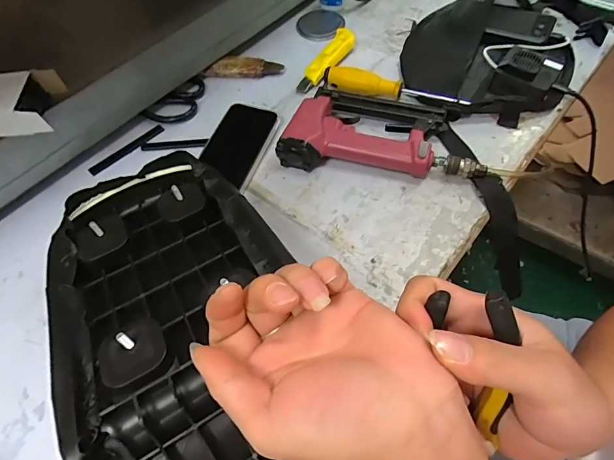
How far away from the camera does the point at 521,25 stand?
1.879 ft

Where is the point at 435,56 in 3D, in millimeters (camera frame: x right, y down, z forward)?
(197, -265, 585)

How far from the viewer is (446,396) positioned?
174mm

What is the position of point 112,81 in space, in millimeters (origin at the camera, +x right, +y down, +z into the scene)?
(-245, -190, 525)

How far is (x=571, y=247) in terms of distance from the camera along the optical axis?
3.712 feet

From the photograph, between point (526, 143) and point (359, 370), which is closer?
point (359, 370)

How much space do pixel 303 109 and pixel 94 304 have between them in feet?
1.102

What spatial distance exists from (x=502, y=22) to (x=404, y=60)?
166mm

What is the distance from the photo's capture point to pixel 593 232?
1.102 m

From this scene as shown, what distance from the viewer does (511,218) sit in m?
0.452

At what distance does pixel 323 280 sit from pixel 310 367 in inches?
1.84

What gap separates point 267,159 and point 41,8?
373mm

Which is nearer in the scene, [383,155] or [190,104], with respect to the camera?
[383,155]

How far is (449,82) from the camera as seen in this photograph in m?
0.582

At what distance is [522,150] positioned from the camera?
0.496 meters

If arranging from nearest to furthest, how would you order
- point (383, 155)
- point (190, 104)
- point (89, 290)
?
point (89, 290)
point (383, 155)
point (190, 104)

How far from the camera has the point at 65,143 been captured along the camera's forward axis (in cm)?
51.5

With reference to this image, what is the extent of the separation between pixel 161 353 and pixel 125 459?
0.232ft

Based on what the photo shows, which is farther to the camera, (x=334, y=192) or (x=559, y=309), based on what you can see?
(x=559, y=309)

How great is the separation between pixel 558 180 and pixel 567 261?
255 mm

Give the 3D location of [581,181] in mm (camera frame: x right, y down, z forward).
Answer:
(818, -145, 1105)

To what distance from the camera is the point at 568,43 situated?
0.576 meters

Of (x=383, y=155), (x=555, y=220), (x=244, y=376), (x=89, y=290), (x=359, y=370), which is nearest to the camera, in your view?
(x=359, y=370)
